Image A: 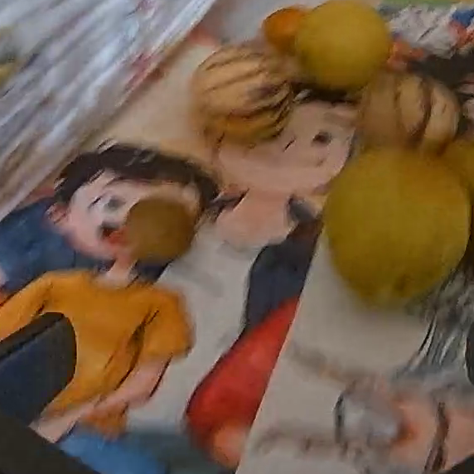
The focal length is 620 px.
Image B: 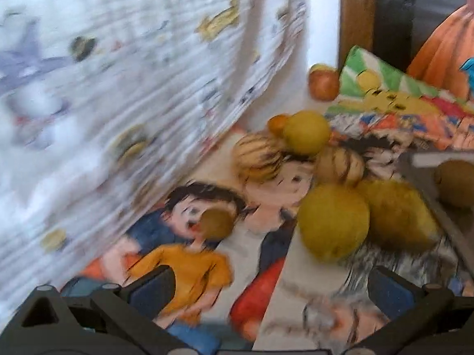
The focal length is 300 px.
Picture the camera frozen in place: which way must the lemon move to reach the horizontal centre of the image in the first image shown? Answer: left
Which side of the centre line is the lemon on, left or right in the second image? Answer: right
